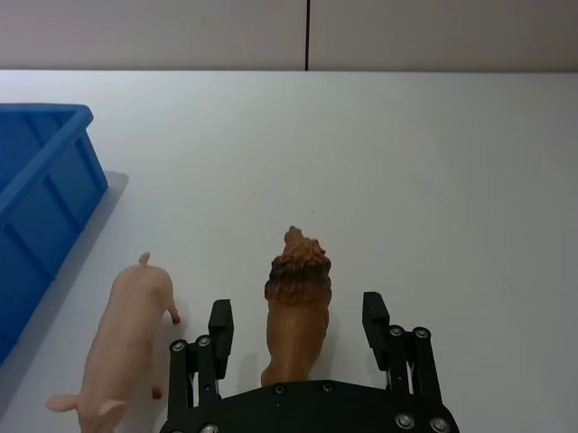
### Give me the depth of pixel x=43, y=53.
49.7 cm.

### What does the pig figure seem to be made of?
It seems to be made of plastic or rubber.

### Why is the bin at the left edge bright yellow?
The bin at the left edge is blue, not yellow.

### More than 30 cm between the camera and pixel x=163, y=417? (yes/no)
No.

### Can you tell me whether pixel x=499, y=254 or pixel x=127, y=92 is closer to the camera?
Pixel x=499, y=254.

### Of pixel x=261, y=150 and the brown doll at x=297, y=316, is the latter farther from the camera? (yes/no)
No.

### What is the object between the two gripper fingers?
a brown toy animal with a dark mane, likely a lion

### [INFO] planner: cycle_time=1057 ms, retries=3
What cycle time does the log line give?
1057 ms

